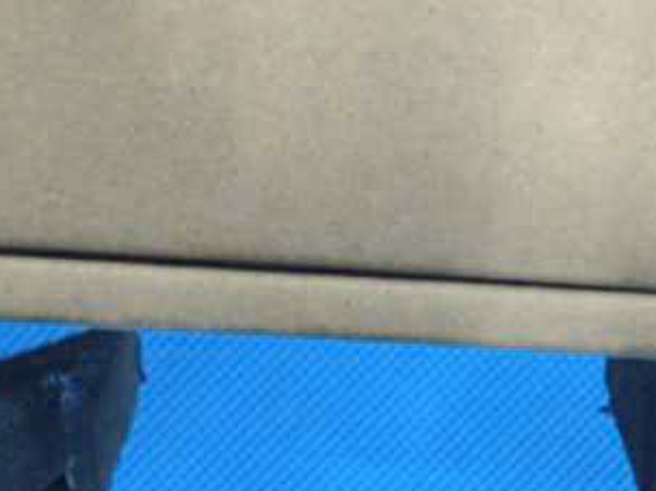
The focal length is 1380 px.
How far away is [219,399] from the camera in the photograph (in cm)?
18.3

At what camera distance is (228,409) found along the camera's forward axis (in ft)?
0.600

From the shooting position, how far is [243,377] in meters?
0.182

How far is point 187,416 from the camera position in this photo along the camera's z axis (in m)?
0.183

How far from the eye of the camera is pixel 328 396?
7.17 inches

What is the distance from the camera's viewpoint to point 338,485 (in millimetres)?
182

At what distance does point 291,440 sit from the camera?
18.3cm
